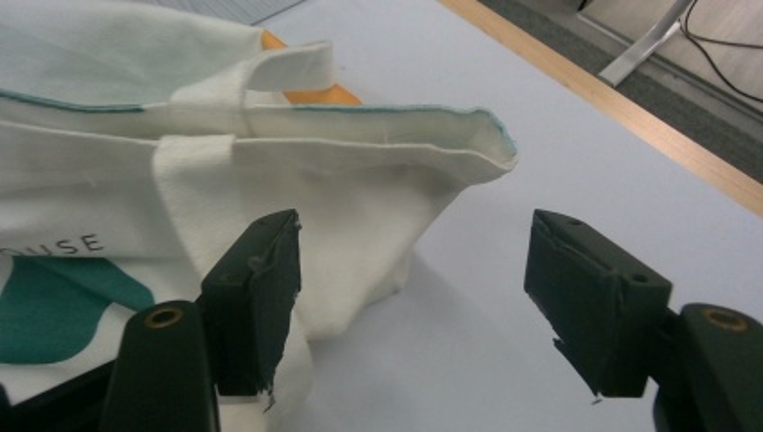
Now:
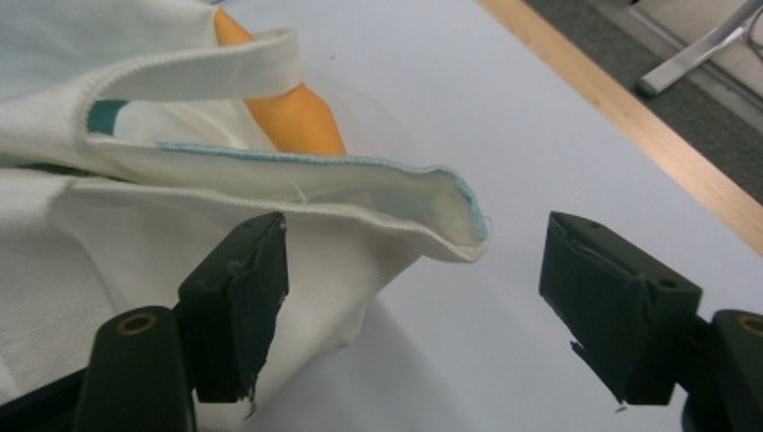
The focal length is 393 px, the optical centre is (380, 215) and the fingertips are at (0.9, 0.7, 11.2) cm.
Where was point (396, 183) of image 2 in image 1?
[445, 127]
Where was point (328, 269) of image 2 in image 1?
[393, 204]
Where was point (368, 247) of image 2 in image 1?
[423, 184]
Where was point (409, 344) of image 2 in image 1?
[448, 285]
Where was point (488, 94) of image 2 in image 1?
[478, 84]
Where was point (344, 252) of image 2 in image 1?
[405, 189]
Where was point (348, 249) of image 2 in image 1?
[407, 186]
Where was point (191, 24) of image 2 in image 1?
[241, 43]
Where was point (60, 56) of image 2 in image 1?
[132, 81]
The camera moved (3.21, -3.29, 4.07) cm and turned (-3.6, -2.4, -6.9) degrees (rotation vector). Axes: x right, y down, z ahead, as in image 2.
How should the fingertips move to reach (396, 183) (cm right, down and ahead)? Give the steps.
In image 1: (445, 127)
Lens distortion: small
Without the rotation = (445, 127) rotated by (3.6, 2.4, 6.9) degrees = (475, 110)
Disparity in x = 475 − 396 = 79 px
Pixels from centre = 475 − 380 = 95 px
Depth = (focal length × move right − pixels from centre × move ahead) ÷ disparity = (393 × 3.21 − 95 × 4.07) ÷ 79 = (1261.53 − 386.65) ÷ 79 = 874.88 ÷ 79 = 11.1 cm
Right of the camera = (x − centre x) × depth ÷ focal length = (396 − 380) × 11.1 ÷ 393 = 0.5 cm
Down from the camera = (y − centre y) × depth ÷ focal length = (183 − 215) × 11.1 ÷ 393 = -0.9 cm
From the fingertips = (right, down, depth) − fingertips = (0.5, -0.9, 11.1) − (0.9, 0.7, 11.2) = (-0.4, -1.6, -0.1) cm
Between the fingers? maybe
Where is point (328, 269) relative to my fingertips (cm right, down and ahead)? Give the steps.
In image 1: (393, 204)
Lens distortion: small
Without the rotation = (393, 204) rotated by (3.6, 2.4, 6.9) degrees = (412, 182)
Disparity in y = 182 − 269 = -87 px
Pixels from centre = 182 − 215 = -33 px
Depth = (focal length × move down − pixels from centre × move ahead) ÷ disparity = (393 × (-3.29) − (-33) × 4.07) ÷ (-87) = (-1292.97 − (-134.31)) ÷ (-87) = -1158.66 ÷ (-87) = 13.3 cm
Right of the camera = (x − centre x) × depth ÷ focal length = (328 − 380) × 13.3 ÷ 393 = -1.8 cm
Down from the camera = (y − centre y) × depth ÷ focal length = (269 − 215) × 13.3 ÷ 393 = 1.8 cm
From the fingertips = (right, down, depth) − fingertips = (-1.8, 1.8, 13.3) − (0.9, 0.7, 11.2) = (-2.7, 1.1, 2.1) cm
Between the fingers? no
